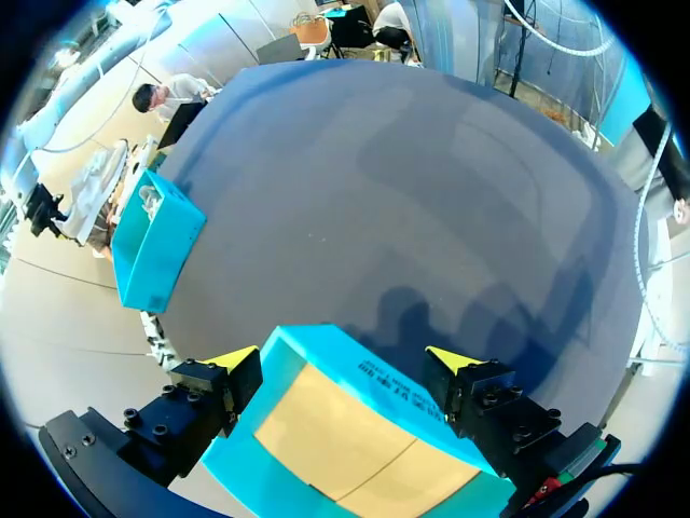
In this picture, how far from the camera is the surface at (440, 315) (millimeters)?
294 millimeters
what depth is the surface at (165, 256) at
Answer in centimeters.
42.8 centimeters
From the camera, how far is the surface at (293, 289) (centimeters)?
37.2 centimeters
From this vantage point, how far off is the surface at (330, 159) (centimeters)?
41.3 centimeters
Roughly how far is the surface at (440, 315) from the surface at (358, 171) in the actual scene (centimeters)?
27.9 centimeters
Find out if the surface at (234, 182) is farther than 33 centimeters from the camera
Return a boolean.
True
